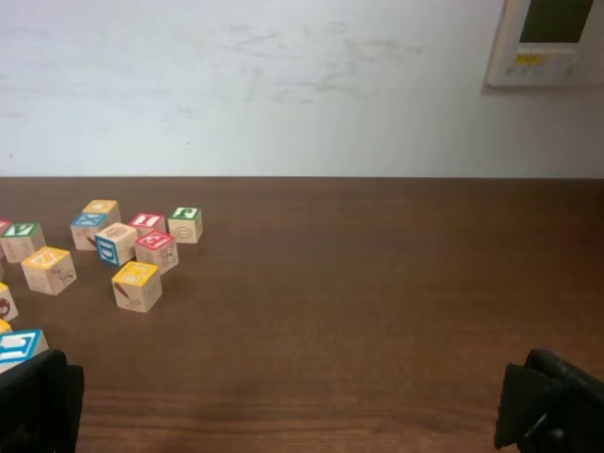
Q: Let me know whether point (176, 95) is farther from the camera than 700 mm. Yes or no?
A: No
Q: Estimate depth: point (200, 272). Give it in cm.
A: 40.5 cm.
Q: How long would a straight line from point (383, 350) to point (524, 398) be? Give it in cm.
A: Straight line: 25.2 cm.
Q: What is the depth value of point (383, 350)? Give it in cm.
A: 33.2 cm.
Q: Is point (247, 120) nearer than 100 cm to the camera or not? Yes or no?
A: Yes
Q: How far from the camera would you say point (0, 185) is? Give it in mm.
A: About 555 mm.
